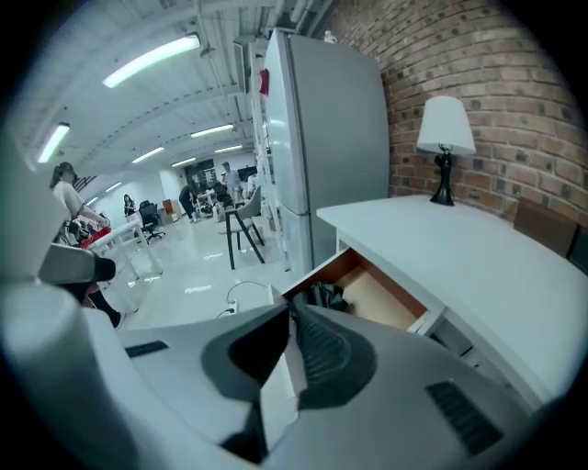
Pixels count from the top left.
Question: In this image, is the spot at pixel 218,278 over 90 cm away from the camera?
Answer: Yes

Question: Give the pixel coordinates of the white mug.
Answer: This photo doesn't show any white mug.

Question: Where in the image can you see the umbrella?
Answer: 322,295

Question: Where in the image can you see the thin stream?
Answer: This photo doesn't show any thin stream.

